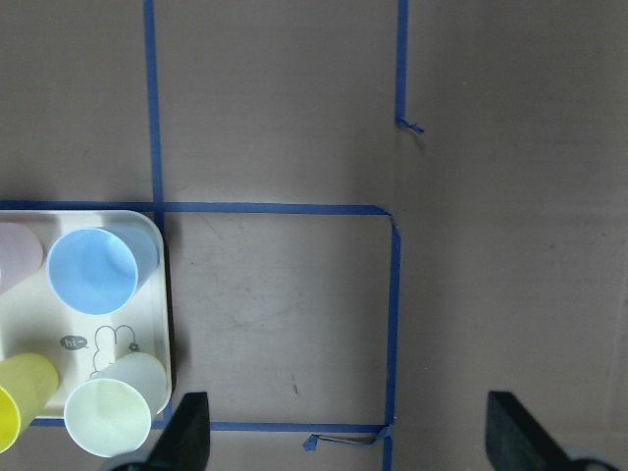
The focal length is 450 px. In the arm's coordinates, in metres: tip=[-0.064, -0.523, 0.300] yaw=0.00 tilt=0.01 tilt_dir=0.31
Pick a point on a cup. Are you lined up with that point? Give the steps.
Cup: pixel (99, 265)
Where the gripper would land: (328, 260)
Offset right in the image ≈ -0.226 m
Offset up in the image ≈ 0.004 m
Image right, in the arm's axes = (cos(yaw), sin(yaw)) = (cos(0.00), sin(0.00)) = (1.000, 0.000)
Image up, in the arm's axes = (-sin(yaw), cos(yaw)) = (0.000, 1.000)
Move = offset right * image right + offset up * image up = -0.226 * (1.000, 0.000) + 0.004 * (0.000, 1.000) = (-0.226, 0.004) m
New position = tip + move = (-0.064, -0.523) + (-0.226, 0.004) = (-0.290, -0.519) m
Distance to move = sqrt((-0.226)^2 + 0.004^2) = 0.226 m
Lined up (within 0.02 m)? 0.226 >= 0.02, so no
